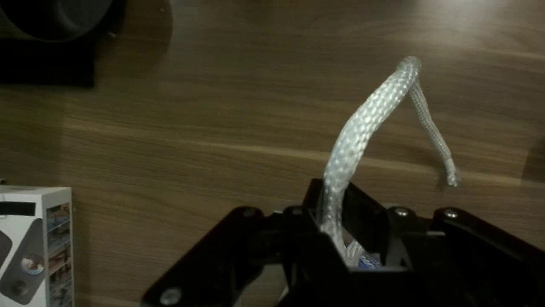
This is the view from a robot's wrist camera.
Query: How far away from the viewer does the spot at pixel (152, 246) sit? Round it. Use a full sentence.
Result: The depth at the spot at pixel (152, 246) is 49 cm.
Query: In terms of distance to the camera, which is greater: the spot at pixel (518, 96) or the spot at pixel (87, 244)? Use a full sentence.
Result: Between the spot at pixel (518, 96) and the spot at pixel (87, 244), the one lying at greater depth is the spot at pixel (87, 244).
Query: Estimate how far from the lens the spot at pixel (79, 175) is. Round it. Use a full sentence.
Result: The image puts the spot at pixel (79, 175) at a depth of 49 cm.
